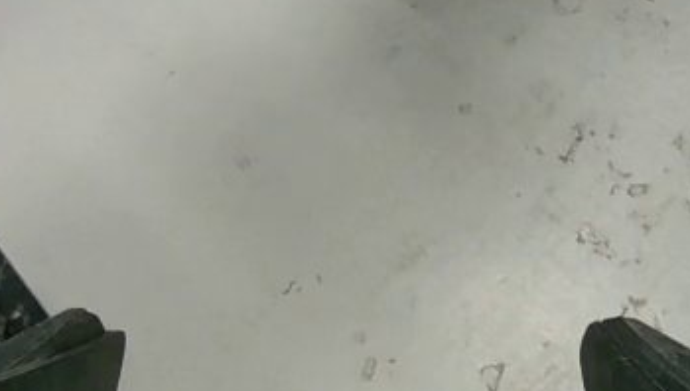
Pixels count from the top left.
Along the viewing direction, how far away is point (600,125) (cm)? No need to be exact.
42cm.
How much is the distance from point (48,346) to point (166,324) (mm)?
Roughly 342mm in a straight line.
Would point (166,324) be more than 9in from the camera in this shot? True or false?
True
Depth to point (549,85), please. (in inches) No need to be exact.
Its depth is about 17in.
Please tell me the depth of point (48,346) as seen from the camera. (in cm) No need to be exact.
Estimated at 12cm.
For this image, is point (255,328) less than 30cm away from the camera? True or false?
False
